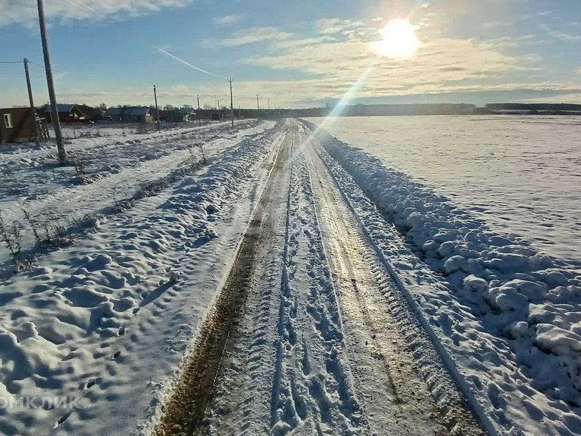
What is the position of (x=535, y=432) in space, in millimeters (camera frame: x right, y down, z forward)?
(2350, 2052, 3325)

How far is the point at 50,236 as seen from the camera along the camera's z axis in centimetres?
842

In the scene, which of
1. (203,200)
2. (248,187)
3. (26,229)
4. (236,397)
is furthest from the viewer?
(248,187)

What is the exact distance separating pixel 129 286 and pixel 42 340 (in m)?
1.70

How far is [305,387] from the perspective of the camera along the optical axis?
3868 mm

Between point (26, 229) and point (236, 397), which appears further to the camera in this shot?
point (26, 229)

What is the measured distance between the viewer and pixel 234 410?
3.66 m

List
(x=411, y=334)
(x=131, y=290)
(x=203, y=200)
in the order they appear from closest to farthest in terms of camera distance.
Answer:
(x=411, y=334) < (x=131, y=290) < (x=203, y=200)

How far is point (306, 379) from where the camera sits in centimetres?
398

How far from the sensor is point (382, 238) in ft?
27.8

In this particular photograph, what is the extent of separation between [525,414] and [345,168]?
15.8 metres

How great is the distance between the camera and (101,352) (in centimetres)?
465

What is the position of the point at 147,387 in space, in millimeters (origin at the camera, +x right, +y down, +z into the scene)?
(-1589, 1892, 3993)

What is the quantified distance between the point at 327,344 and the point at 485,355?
6.49ft

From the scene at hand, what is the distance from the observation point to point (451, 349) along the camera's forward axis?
14.7 ft

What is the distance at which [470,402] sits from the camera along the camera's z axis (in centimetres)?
370

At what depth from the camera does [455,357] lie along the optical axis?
14.2 feet

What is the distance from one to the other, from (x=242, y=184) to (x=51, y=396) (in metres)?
11.3

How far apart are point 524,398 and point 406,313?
184cm

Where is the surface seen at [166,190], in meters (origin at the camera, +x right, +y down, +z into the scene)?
(-4.56, -1.02, 13.21)

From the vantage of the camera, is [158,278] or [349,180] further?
[349,180]

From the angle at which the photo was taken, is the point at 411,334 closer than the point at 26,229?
Yes

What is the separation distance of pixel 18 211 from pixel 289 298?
32.5 feet
